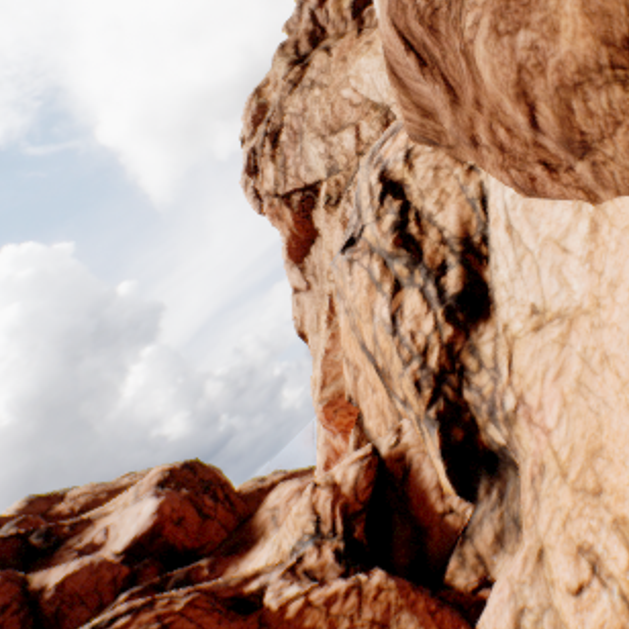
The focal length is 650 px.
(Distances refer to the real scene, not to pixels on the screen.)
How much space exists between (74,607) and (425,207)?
144 feet

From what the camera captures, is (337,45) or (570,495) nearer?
(570,495)

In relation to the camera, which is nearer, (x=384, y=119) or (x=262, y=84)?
(x=384, y=119)

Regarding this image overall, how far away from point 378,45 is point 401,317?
18771mm

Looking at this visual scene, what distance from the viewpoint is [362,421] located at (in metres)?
19.6

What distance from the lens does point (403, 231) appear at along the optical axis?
15.4 meters

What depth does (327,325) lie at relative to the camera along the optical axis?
29.9 metres

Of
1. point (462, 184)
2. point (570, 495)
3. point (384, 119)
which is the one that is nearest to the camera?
point (570, 495)

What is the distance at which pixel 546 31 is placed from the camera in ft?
29.0

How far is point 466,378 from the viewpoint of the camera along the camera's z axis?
43.3ft

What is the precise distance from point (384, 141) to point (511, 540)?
986cm

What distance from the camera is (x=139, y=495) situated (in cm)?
6215

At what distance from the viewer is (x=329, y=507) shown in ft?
48.0

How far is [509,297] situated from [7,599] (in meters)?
48.1

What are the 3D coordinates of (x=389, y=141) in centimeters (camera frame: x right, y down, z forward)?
(199, -459, 1670)

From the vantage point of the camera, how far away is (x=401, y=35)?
1252cm

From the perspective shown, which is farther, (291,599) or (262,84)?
(262,84)

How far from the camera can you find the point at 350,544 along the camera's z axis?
550 inches

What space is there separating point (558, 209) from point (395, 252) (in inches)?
187

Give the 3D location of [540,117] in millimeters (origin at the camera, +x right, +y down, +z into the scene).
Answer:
(3660, -3178, 9809)

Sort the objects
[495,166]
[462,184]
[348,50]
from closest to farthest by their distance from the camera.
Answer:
[495,166] < [462,184] < [348,50]

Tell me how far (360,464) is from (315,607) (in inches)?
135

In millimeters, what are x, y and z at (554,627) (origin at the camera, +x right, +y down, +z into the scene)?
(3496, 4347, 9968)
